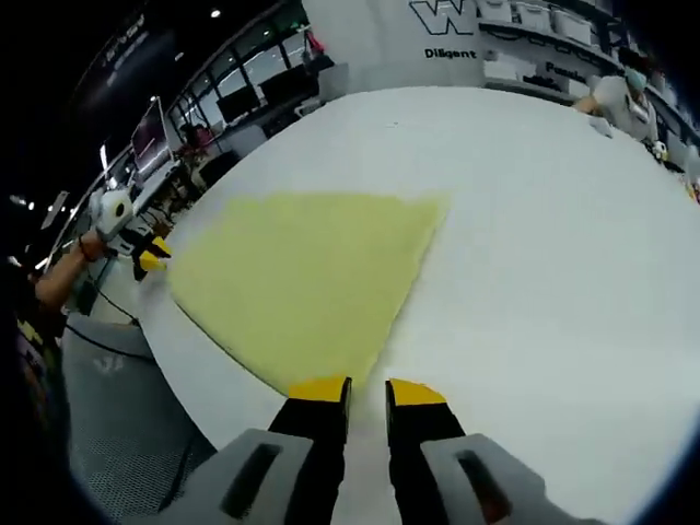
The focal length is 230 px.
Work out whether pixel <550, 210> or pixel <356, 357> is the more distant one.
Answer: pixel <550, 210>
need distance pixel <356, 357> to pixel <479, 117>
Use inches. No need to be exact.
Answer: 22
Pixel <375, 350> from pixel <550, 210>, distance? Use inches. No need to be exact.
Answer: 10
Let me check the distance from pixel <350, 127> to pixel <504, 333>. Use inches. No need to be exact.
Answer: 21
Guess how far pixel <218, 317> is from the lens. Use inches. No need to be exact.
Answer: 8
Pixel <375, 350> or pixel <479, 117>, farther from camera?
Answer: pixel <479, 117>
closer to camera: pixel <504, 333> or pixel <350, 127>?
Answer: pixel <504, 333>
